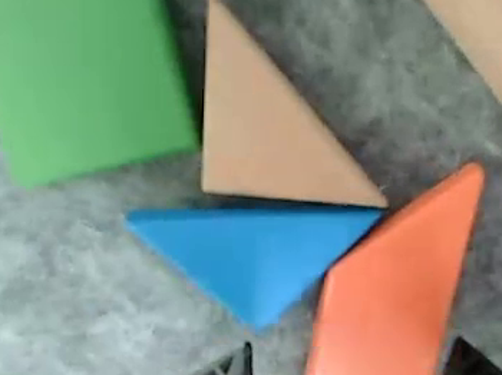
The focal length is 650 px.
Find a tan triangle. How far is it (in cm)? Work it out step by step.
Pixel: (260, 128)
Edges: (201, 181), (301, 97)
Apparent size = √((301 − 201)² + (181 − 97)²) = 131 px
True size ≈ 2.3 cm
Distance = focal length × true size / apparent size = 650 × 2.3 / 131 = 11.4 cm
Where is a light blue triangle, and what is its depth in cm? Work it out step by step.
Pixel: (254, 251)
Edges: (256, 207), (261, 329)
Apparent size = √((261 − 256)² + (329 − 207)²) = 122 px
True size ≈ 2.4 cm
Distance = focal length × true size / apparent size = 650 × 2.4 / 122 = 12.8 cm
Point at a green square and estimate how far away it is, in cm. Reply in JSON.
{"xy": [70, 62], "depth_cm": 11.2}
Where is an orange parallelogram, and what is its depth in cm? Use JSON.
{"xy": [385, 309], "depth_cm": 12.4}
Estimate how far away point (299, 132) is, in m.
0.115
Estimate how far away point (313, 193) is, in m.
0.118
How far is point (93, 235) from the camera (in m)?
0.131
